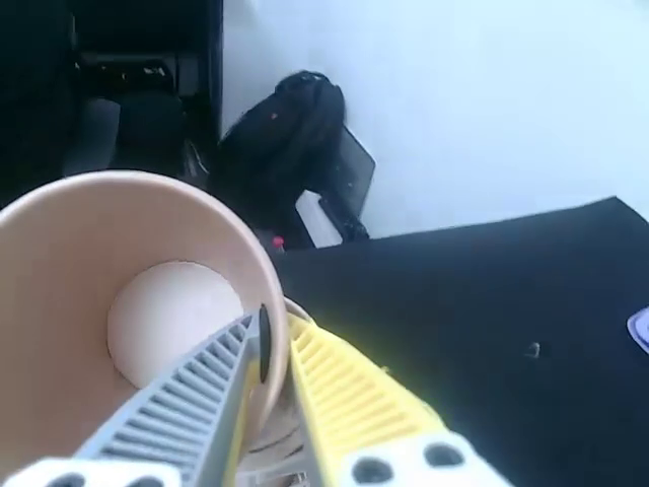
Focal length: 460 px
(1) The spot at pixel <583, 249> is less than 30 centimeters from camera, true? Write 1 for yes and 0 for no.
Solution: 0
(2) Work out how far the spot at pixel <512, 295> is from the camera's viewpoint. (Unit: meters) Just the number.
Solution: 0.474
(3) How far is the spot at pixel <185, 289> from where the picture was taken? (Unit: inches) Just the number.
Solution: 6.8
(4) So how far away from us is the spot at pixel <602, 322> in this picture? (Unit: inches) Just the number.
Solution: 18.2
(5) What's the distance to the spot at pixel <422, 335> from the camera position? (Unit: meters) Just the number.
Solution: 0.424
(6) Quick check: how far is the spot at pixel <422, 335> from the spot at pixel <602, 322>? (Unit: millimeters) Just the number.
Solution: 194
